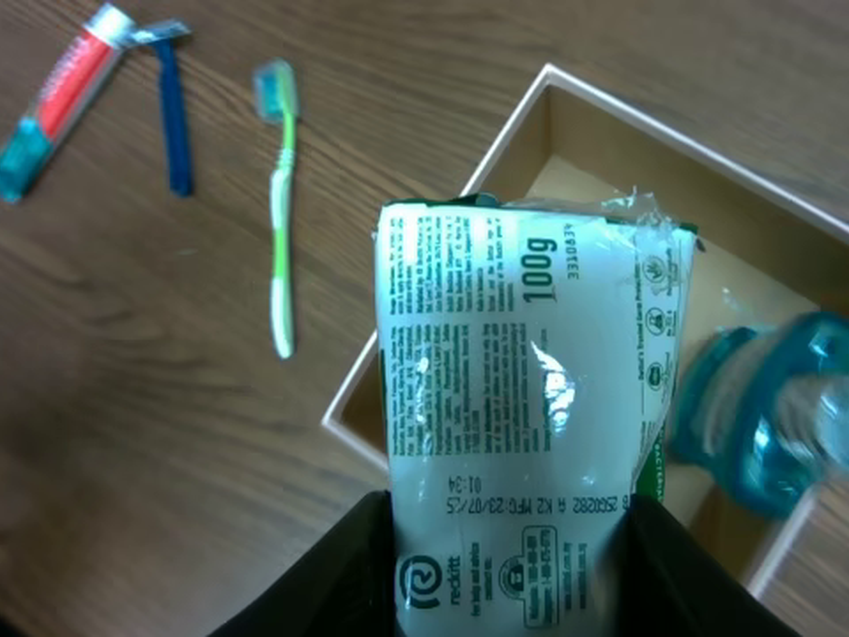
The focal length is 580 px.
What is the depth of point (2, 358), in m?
0.376
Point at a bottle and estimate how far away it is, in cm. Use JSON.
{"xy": [795, 416], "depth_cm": 18.0}
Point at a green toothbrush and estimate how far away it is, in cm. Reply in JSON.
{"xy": [275, 89], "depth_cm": 36.5}
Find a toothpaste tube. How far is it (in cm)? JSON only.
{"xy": [91, 59], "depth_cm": 37.0}
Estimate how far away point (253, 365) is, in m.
0.358
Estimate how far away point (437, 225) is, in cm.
8.1
